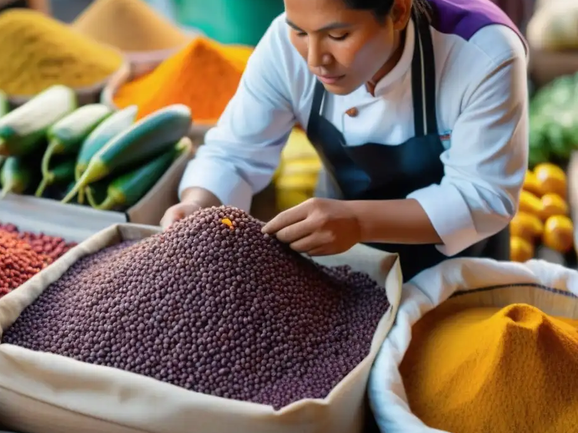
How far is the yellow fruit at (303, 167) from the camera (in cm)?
145.1
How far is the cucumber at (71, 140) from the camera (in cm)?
138.6
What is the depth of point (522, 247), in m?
1.73
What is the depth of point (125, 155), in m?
1.32
